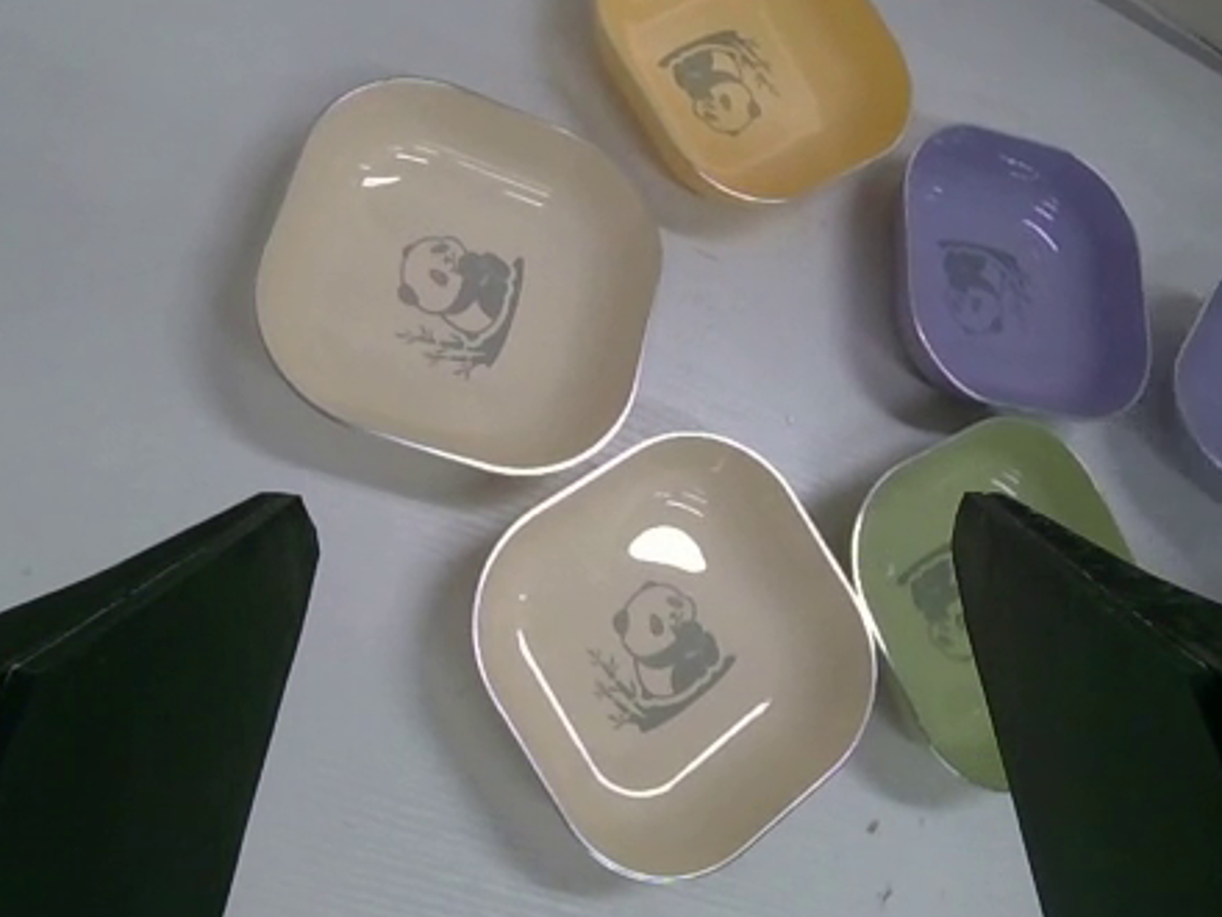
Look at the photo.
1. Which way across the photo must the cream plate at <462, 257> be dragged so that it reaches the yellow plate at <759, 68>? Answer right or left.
right
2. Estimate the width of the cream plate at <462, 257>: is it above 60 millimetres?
yes
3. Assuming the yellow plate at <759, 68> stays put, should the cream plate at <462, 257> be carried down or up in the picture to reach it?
up
